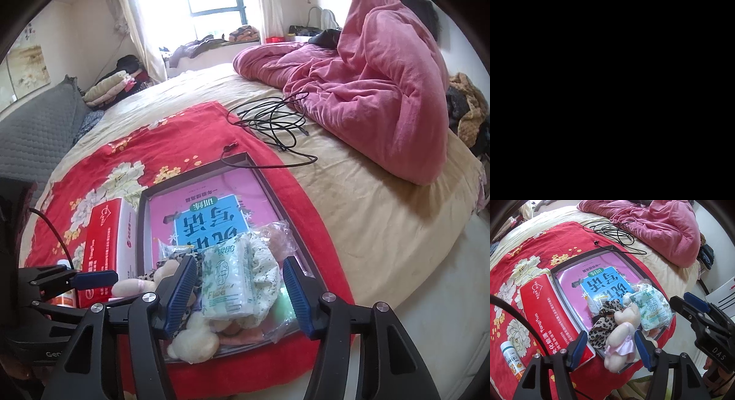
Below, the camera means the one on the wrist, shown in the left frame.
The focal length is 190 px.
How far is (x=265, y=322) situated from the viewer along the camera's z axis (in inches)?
6.64

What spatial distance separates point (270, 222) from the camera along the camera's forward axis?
0.284 meters

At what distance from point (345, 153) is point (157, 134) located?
1.838 feet

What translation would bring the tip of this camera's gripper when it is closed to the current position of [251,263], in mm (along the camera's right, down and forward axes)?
(9, 13, 45)

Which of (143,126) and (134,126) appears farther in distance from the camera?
(134,126)

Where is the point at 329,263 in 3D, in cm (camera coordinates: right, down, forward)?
(11.7, 6.9, 22.4)

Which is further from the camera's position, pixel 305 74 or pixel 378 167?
pixel 305 74

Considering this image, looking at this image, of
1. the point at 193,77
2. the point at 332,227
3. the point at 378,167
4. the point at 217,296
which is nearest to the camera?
the point at 217,296

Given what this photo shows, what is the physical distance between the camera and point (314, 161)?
1.177ft

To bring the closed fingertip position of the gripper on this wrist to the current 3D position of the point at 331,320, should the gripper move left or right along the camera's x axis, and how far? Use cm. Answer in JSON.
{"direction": "right", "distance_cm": 3.6}

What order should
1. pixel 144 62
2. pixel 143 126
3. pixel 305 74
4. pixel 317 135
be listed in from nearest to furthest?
pixel 317 135, pixel 305 74, pixel 143 126, pixel 144 62

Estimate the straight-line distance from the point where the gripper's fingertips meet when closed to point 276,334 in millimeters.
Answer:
91

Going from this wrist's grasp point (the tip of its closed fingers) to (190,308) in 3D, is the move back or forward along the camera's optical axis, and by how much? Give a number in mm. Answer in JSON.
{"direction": "forward", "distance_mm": 57}

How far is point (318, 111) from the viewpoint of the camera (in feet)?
1.305

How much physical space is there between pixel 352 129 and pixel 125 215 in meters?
0.455

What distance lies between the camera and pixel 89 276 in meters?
0.140

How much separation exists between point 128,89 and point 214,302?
2061 millimetres

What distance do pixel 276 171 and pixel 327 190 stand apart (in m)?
0.100

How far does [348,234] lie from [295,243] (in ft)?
0.304

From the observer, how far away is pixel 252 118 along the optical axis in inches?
20.73

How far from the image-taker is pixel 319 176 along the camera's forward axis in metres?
0.333

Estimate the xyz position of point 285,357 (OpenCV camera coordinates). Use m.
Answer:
(0.053, 0.174, 0.171)

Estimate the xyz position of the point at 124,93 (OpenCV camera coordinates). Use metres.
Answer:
(-1.151, -1.157, 1.343)

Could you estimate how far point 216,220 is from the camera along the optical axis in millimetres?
304

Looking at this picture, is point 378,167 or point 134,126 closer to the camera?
point 378,167

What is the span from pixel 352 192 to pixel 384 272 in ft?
0.496

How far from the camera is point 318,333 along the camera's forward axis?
63 mm
